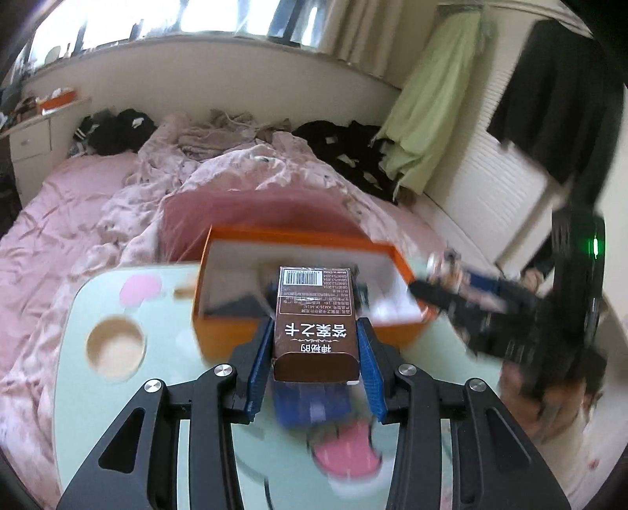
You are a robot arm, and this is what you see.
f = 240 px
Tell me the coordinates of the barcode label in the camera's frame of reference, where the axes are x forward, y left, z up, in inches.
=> (5.1, 0.4, -0.3)
